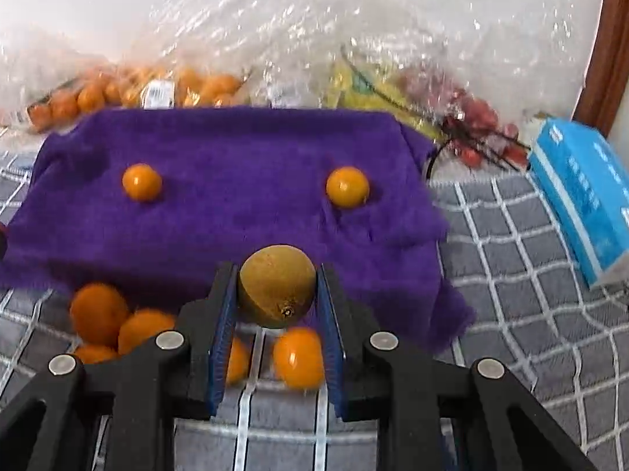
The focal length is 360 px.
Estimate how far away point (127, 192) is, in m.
0.29
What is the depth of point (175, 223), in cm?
28.2
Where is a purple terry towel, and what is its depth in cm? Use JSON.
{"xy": [245, 174], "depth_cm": 32.7}
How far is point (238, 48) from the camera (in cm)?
39.9
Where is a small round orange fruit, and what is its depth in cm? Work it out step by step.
Pixel: (348, 185)
Edge pixels: (326, 187), (370, 187)
Size in the image = 370 - 326 = 44 px
Actual size ≈ 3.5 cm
Depth = focal length * actual size / size in the image = 360 * 3.5 / 44 = 28.6 cm
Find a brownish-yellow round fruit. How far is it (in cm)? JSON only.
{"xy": [277, 276], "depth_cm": 10.7}
